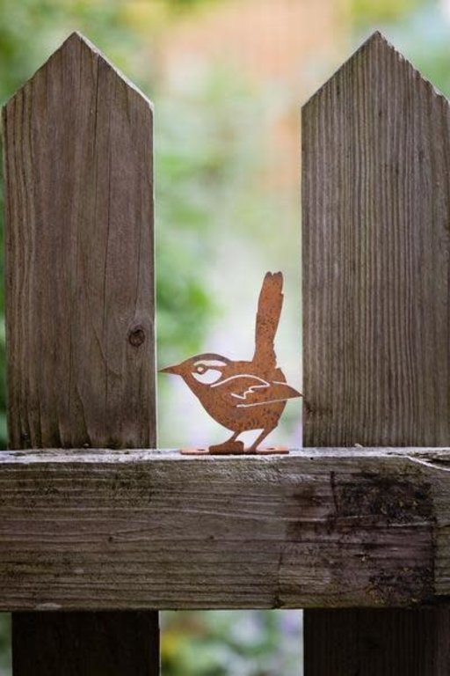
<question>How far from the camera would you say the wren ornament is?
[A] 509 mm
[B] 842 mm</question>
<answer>B</answer>
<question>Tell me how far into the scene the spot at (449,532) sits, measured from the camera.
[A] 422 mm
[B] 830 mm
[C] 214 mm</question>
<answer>B</answer>
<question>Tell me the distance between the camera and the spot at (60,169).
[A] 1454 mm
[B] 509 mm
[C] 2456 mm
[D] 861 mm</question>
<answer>D</answer>
